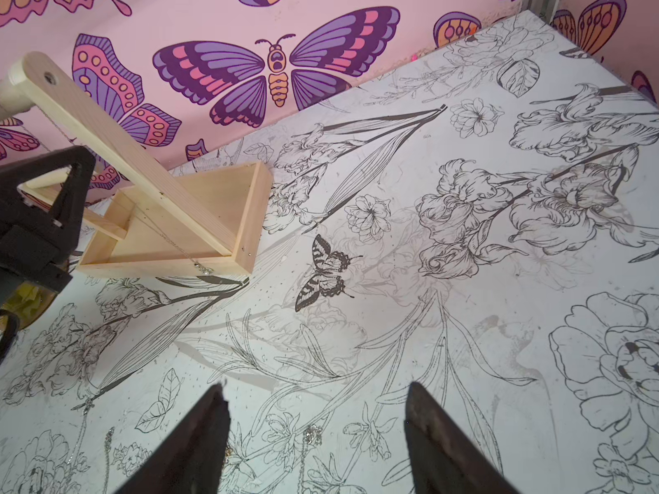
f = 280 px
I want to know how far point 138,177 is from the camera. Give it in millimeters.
220 mm.
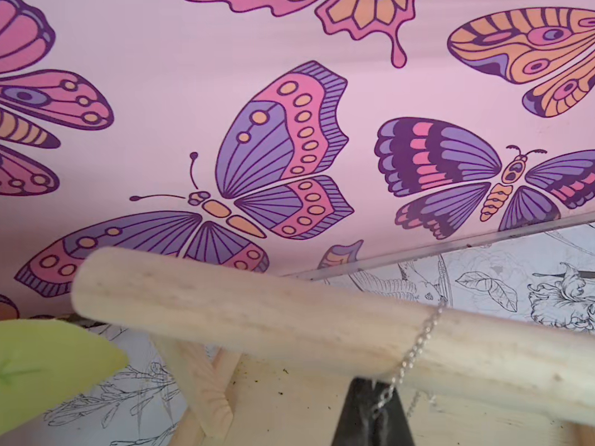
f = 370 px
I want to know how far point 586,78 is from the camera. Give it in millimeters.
340 mm.
